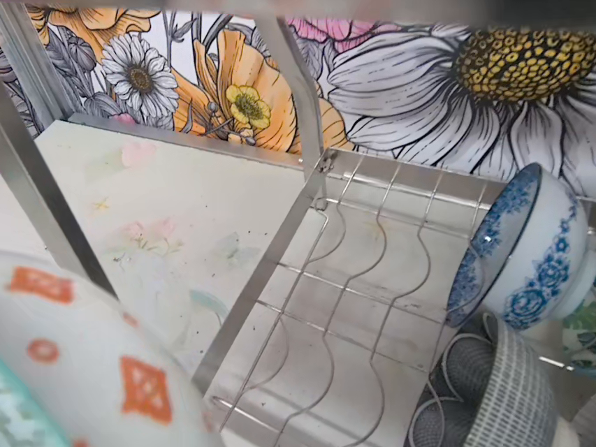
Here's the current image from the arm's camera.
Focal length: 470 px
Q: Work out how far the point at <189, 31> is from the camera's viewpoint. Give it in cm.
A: ~54.1 centimeters
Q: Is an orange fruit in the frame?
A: no
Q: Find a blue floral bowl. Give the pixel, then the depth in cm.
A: <522, 250>, 29.9 centimeters
